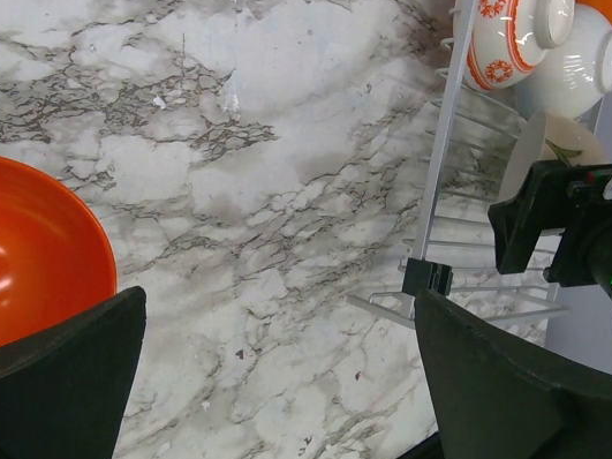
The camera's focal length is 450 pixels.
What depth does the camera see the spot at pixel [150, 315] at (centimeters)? 30.0
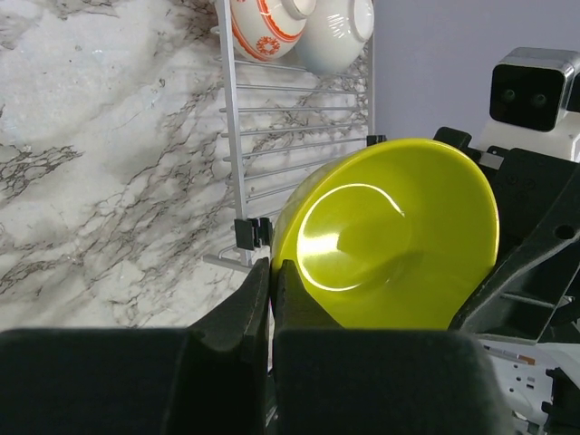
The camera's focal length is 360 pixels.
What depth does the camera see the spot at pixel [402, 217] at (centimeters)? 19.0
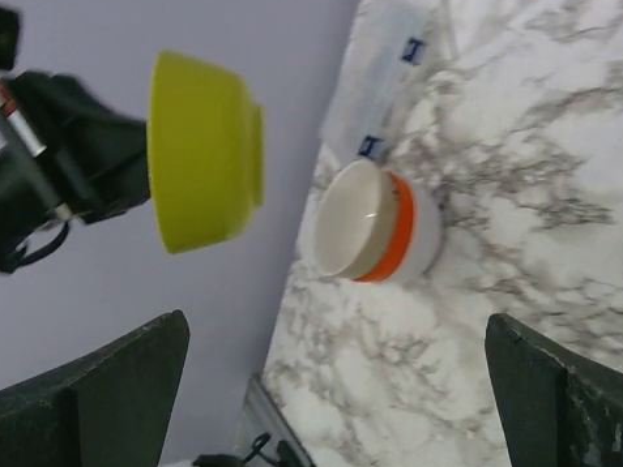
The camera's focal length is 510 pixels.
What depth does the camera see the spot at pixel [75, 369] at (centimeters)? 10.4
